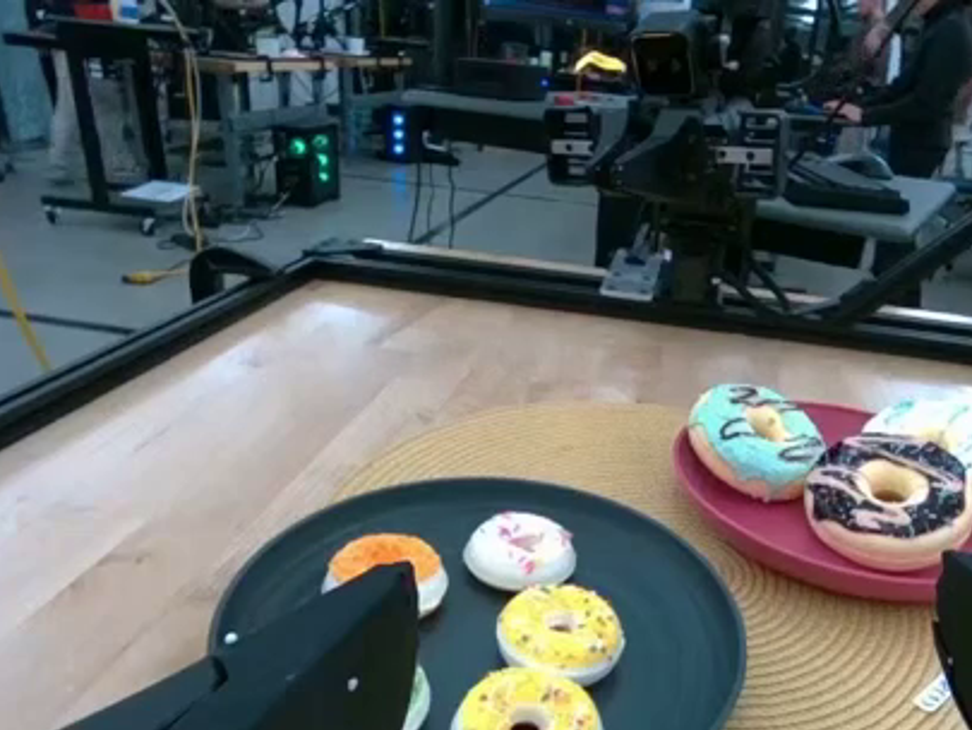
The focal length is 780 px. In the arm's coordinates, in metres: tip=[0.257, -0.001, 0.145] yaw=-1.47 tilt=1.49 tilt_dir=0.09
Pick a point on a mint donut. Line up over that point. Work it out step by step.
Mint donut: at (757, 438)
Spot straight below the gripper: below the image
Gap right in the image ≈ 0.090 m
Gap up in the image ≈ 0.301 m
Image right, in the arm's axes = (cos(yaw), sin(yaw)) = (cos(-1.47), sin(-1.47)) = (0.101, -0.995)
Image up, in the arm's axes = (-sin(yaw), cos(yaw)) = (0.995, 0.101)
Move = gap right · image right + gap up · image up = 0.090 · (0.101, -0.995) + 0.301 · (0.995, 0.101) = (0.309, -0.059) m
Goal = tip + move = (0.257, -0.001) + (0.309, -0.059) = (0.566, -0.060) m
Length of the move = √(0.309² + (-0.059)²) = 0.315 m
Lined up already (within 0.02 m)? 0.315 ≥ 0.02, so no
